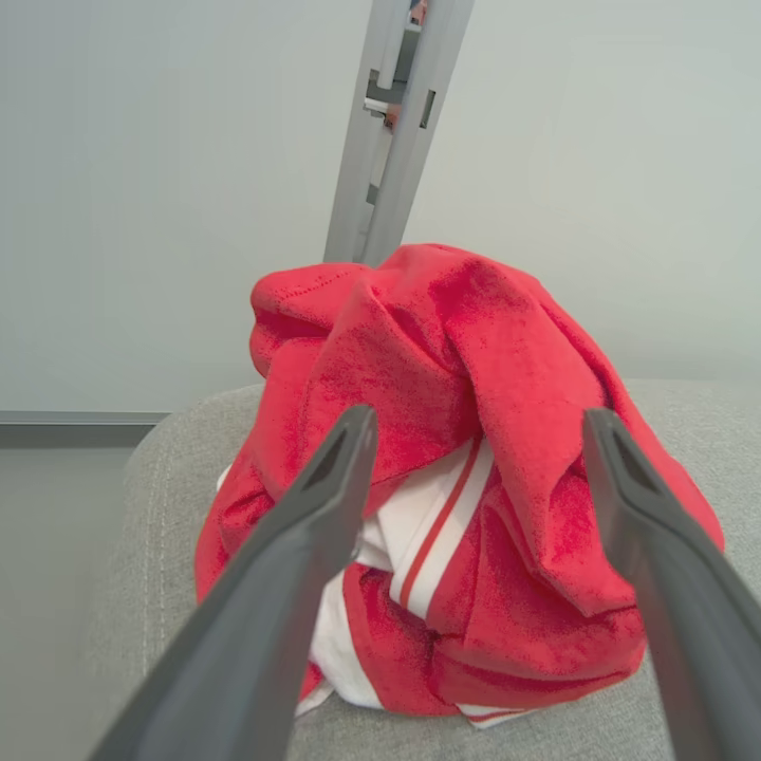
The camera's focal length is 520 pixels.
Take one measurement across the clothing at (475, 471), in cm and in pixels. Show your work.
True span: about 16.8 cm
Edges: (423, 715), (519, 272)
Apparent span = sqrt((519 - 423)^2 + (715 - 272)^2) = 453 px
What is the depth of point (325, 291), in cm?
22.9
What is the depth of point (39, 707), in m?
0.429
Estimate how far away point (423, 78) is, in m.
0.494
